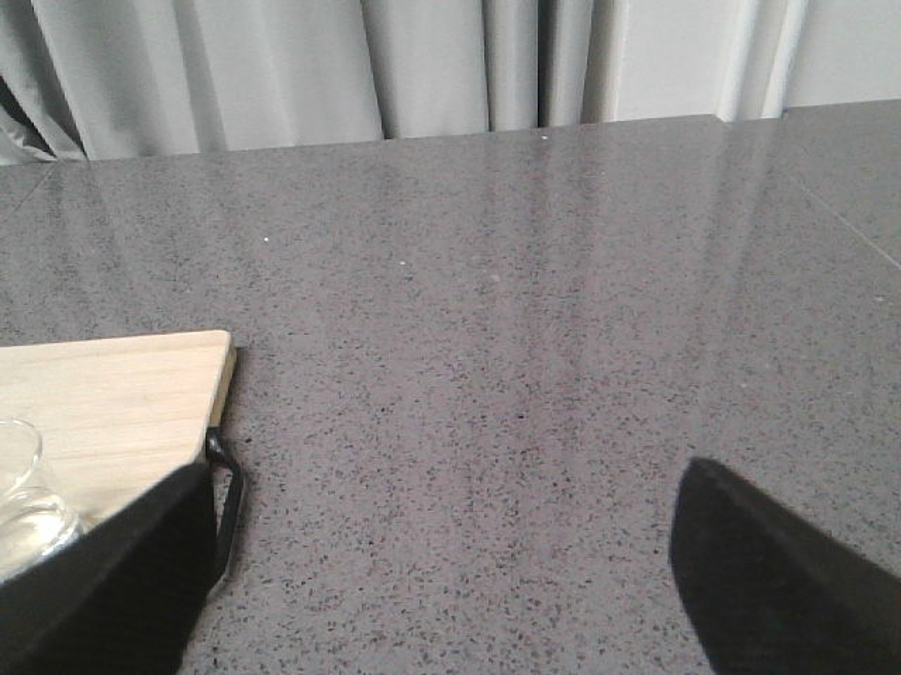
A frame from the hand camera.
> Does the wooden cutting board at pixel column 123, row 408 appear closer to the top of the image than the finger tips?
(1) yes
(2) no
(1) yes
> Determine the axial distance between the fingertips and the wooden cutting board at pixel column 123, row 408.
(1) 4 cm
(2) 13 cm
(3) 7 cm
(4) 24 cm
(4) 24 cm
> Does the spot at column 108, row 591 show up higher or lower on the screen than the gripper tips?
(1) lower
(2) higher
(1) lower
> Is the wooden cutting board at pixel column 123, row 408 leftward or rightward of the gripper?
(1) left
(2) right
(1) left
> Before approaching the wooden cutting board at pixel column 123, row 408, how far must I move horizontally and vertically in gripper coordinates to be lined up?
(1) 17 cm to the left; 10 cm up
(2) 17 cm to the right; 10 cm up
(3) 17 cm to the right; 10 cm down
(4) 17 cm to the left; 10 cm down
(4) 17 cm to the left; 10 cm down
